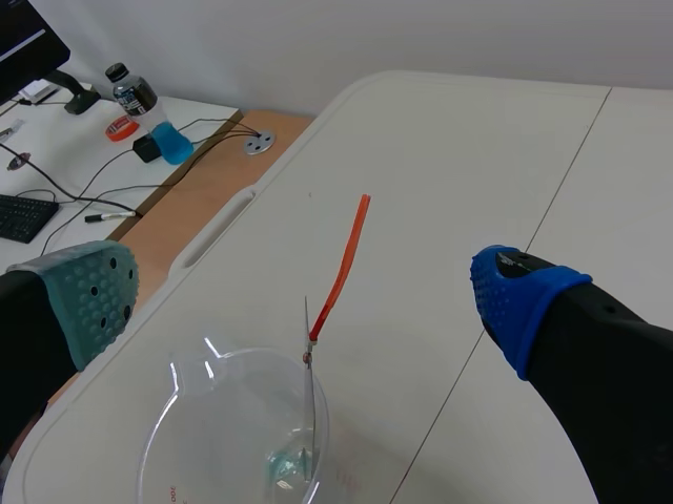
Give me the depth of point (212, 77). (Unit: inches)
I'd estimate 38.0in.
Can you tell how much farther the camera is from the bottle at (131, 93) than from the orange handle at (344, 268)? (Unit: inches)
Roughly 17.8in.
Quick one: depth of point (578, 289)? (Unit: inches)
3.3in, roughly.
Tell me the distance from the camera to point (328, 315). (Unit: inches)
Point (328, 315) sits about 12.4in away.
Report the depth value at point (311, 91). (Unit: inches)
It's 32.2in away.
Say how much deeper point (76, 84) sits than point (617, 165). (Unit: inches)
38.6in.
the depth at point (51, 121)? (Unit: inches)
About 52.0in from the camera.
